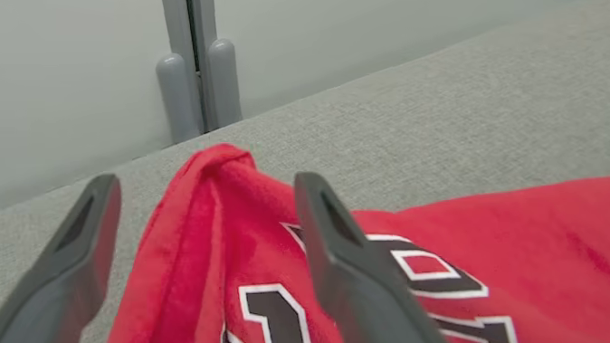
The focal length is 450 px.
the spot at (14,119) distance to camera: 18.4 inches
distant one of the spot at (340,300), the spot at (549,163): The spot at (549,163)
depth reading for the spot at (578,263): 9.1 inches
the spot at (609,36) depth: 15.0 inches
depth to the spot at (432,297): 7.7 inches
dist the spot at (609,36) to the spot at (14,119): 22.8 inches
